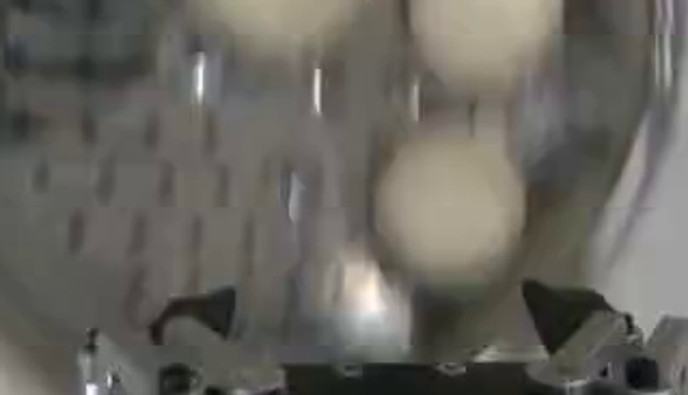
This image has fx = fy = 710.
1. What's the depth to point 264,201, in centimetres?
31.6 centimetres.
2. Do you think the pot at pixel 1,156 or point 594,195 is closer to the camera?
The pot at pixel 1,156.
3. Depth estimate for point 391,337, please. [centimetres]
34.0 centimetres.
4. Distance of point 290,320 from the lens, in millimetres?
341 millimetres.
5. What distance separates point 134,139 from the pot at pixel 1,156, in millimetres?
49 millimetres.
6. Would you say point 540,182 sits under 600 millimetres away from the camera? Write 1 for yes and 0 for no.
1
